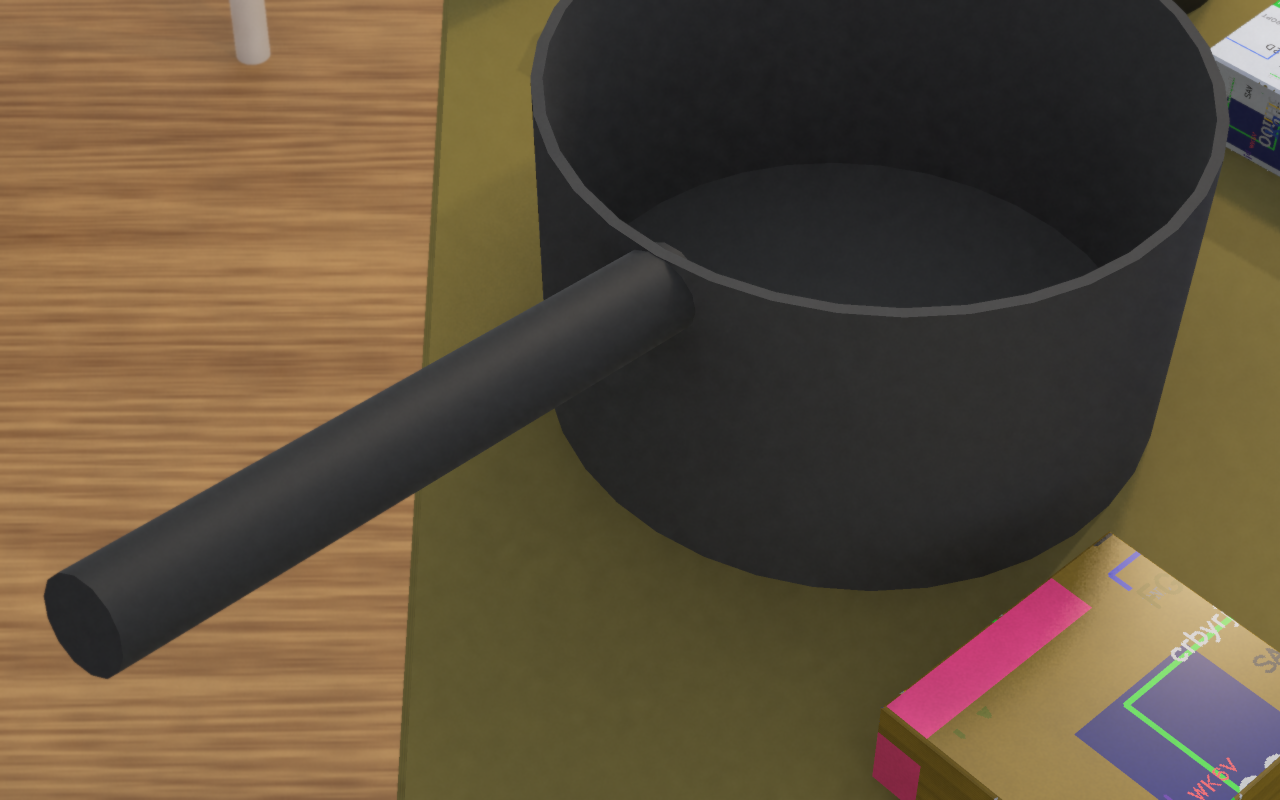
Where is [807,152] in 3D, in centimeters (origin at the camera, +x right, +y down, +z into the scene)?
(4.9, -7.2, 72.3)

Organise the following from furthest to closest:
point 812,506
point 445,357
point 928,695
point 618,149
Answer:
point 618,149 → point 812,506 → point 928,695 → point 445,357

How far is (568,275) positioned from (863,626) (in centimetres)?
11.2

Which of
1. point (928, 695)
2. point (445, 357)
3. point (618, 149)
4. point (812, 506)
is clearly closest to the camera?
point (445, 357)

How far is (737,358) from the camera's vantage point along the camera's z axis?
567 mm

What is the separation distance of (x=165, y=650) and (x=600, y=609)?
1.05 meters

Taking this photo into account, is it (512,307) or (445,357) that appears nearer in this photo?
(445,357)

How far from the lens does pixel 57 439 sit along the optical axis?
174.8 centimetres

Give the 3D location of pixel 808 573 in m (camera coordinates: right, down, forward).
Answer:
(0.042, 0.043, 0.612)

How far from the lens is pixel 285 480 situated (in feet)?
1.57

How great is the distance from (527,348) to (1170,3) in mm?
210

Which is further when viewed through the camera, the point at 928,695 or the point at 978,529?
the point at 978,529

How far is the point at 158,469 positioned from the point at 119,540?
129.0cm

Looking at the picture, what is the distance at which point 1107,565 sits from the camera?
0.59 meters

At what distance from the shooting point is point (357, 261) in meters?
1.89

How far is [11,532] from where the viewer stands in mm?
1685

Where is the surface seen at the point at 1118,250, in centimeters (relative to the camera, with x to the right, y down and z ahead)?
(13.2, -4.1, 68.3)

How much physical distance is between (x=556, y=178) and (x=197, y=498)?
14.7 centimetres

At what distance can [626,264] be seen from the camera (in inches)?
21.87

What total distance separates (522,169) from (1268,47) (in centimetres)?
22.2

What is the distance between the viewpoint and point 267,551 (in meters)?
0.47

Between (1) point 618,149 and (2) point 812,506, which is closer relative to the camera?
(2) point 812,506

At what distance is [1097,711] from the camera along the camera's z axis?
0.56 m
